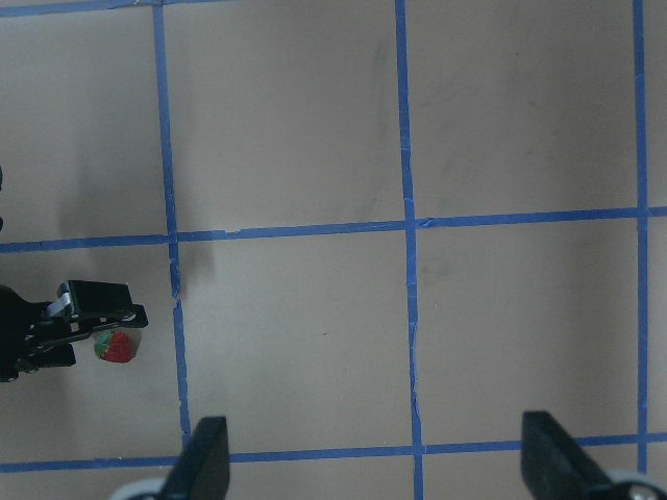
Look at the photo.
Seen from the camera, the point at (125, 98) lies at a depth of 48.4 cm.
In camera coordinates, the point at (497, 197) has a depth of 48.7 cm.
From the viewpoint of this photo, the point at (98, 338) is 48.1 cm away.
From the viewpoint of this photo, the point at (377, 263) is 49.3 cm away.
The point at (39, 284) sits 49.6 cm from the camera.
